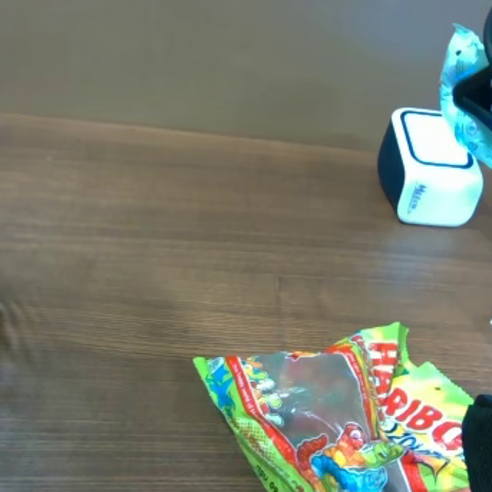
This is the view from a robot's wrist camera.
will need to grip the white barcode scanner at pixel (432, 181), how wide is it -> Best guess: 108 millimeters.
